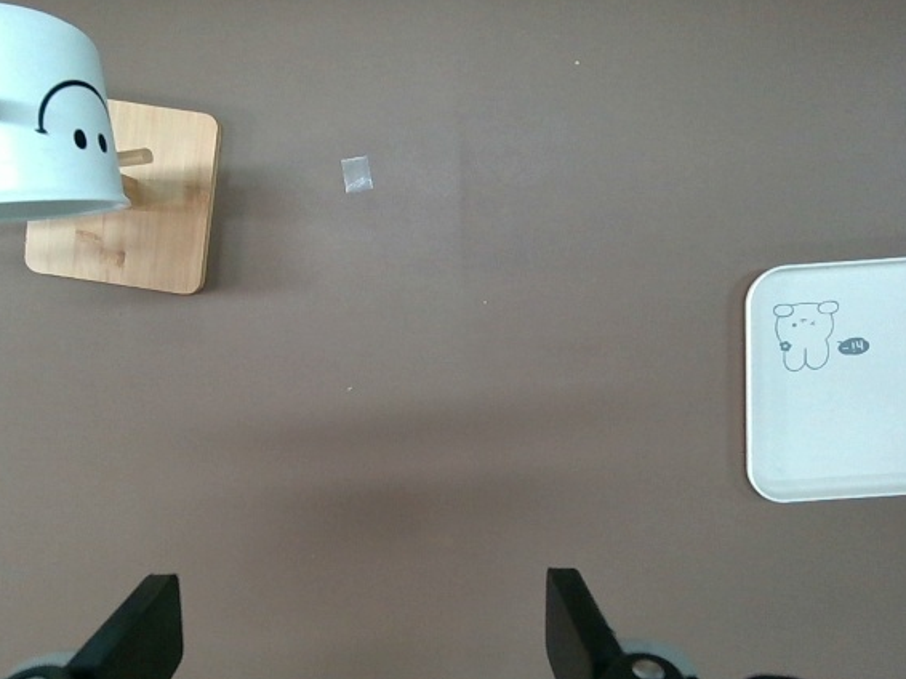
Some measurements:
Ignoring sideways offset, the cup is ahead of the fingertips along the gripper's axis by 127 millimeters.
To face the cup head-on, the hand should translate 170 millimeters to the left and 149 millimeters up.
